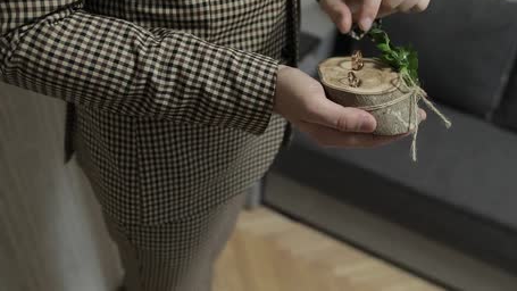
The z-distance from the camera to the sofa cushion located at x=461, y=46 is 217 cm.
